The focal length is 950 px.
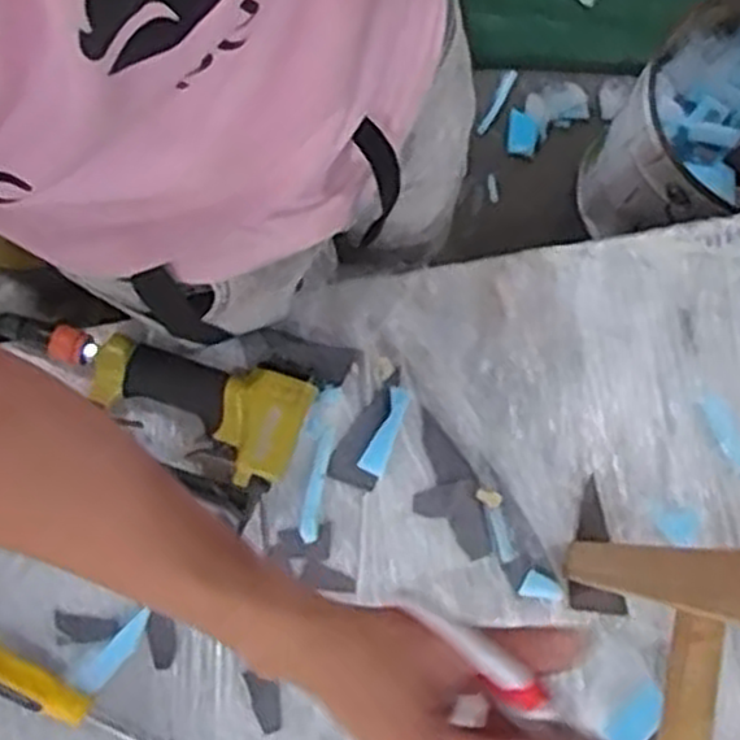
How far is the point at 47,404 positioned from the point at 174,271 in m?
0.122

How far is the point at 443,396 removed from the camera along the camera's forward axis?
0.775 metres

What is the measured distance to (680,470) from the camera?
2.540 feet

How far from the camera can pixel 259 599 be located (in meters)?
0.446

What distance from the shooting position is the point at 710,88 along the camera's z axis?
1191 millimetres

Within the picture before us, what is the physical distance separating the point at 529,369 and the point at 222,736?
1.228 ft

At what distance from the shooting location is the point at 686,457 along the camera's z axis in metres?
0.777

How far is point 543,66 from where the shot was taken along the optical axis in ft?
4.770

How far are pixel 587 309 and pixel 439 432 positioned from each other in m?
0.164

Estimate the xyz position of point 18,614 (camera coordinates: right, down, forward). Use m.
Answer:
(-0.270, 0.188, 0.723)

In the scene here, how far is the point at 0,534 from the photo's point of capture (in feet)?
1.382

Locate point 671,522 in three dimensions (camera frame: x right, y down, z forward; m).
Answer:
(0.239, 0.121, 0.761)

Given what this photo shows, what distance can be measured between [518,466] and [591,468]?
0.060 meters

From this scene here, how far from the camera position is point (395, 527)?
2.487ft

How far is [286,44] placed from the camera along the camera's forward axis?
15.38 inches

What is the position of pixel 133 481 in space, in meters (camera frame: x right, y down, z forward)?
(-0.113, 0.053, 0.451)
